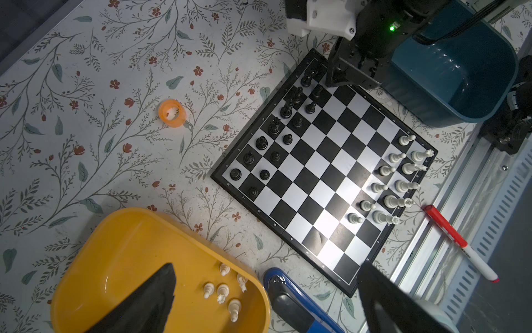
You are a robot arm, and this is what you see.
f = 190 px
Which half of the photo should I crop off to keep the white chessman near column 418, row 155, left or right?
Left.
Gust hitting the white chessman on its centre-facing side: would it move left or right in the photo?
Right.
